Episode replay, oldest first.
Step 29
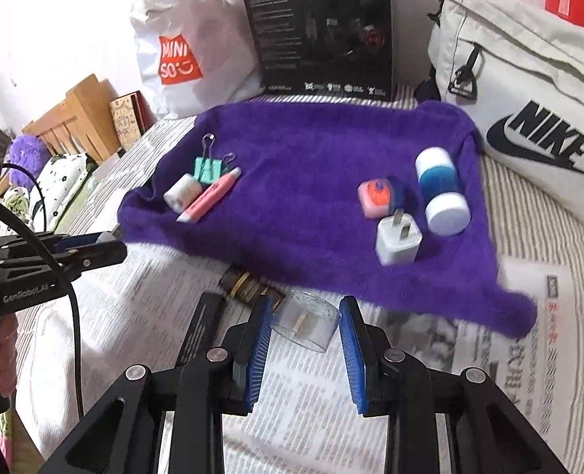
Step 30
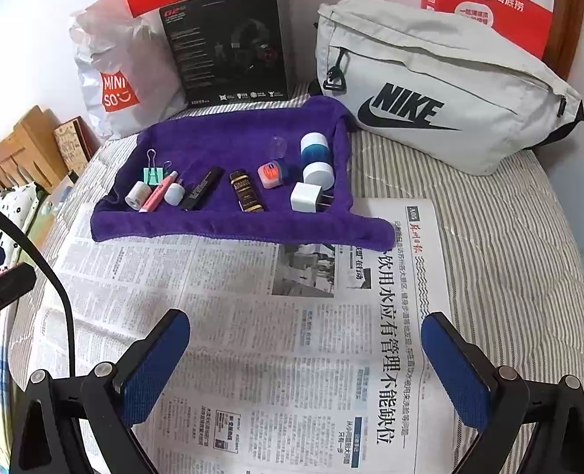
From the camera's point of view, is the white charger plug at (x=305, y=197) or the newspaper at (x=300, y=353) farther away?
white charger plug
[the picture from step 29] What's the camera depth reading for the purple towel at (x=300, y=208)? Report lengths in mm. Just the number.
246
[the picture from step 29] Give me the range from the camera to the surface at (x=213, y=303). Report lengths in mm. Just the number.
199
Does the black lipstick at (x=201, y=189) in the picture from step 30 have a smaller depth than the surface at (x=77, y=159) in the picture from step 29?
Yes
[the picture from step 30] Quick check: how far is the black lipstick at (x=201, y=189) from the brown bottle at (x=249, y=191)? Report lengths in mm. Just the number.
66
